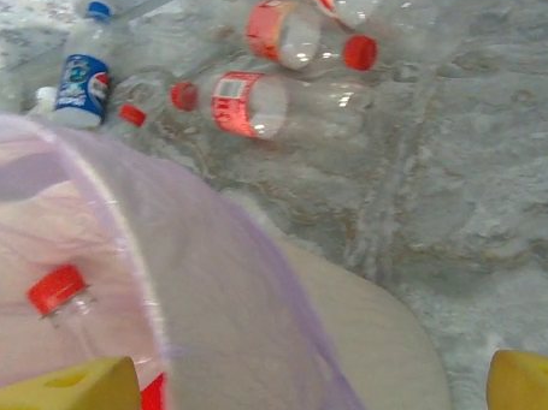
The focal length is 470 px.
I'm trying to tell which is farther from the camera, the surface at [343, 69] or the surface at [51, 5].
Answer: The surface at [51, 5]
Say which is more distant from the camera: the surface at [199, 138] or the surface at [93, 189].
Answer: The surface at [199, 138]
How far is the surface at [343, 69] to the surface at [51, 5]? No need to be exact.
Answer: Approximately 50 cm
How far apart are the surface at [70, 48] and the surface at [199, 138] in real space, point to point? No need to be exact.
Answer: Approximately 25 cm
What's the straight distance from the surface at [313, 162] over to the surface at [93, 189]? No need to be exact.
Answer: Approximately 34 cm
